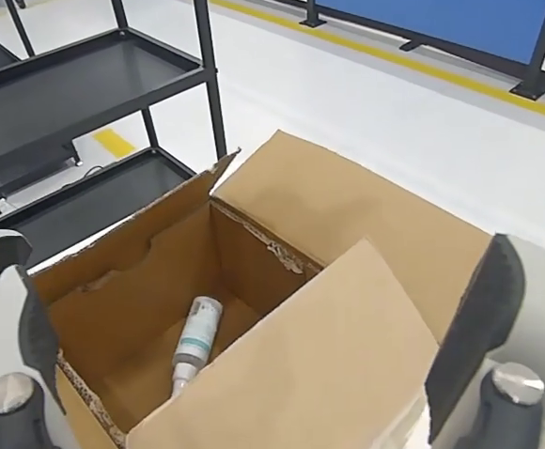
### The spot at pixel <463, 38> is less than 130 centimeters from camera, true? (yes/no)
No.

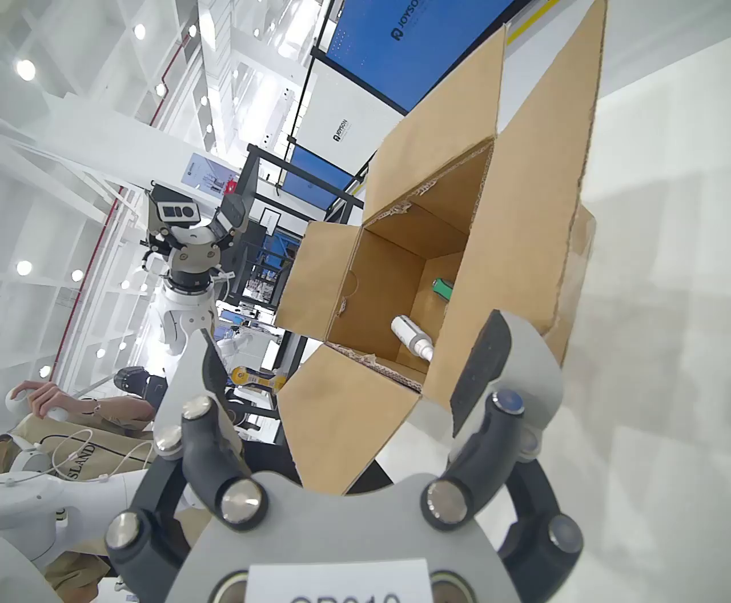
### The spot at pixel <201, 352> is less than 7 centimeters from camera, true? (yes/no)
No.

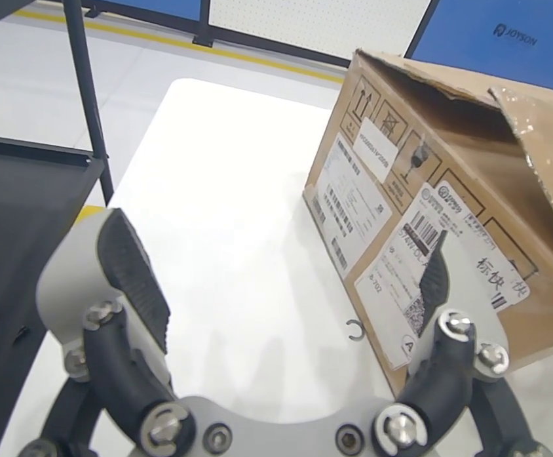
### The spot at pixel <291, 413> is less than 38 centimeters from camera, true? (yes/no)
Yes.

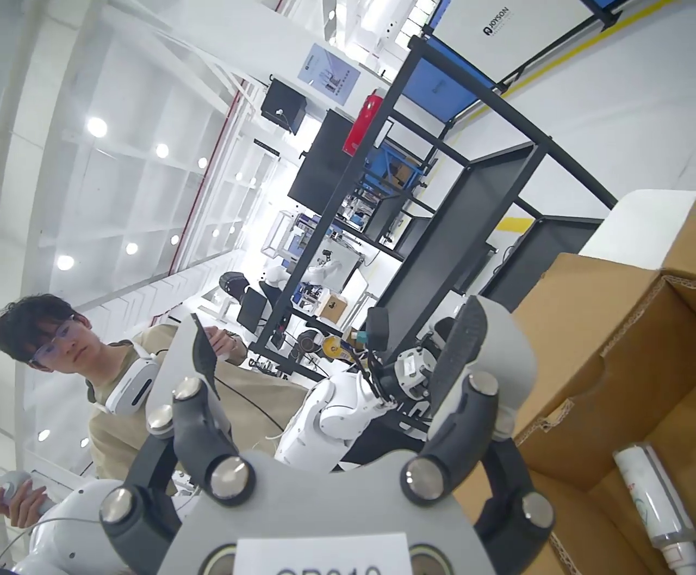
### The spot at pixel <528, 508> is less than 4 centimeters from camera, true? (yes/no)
No.

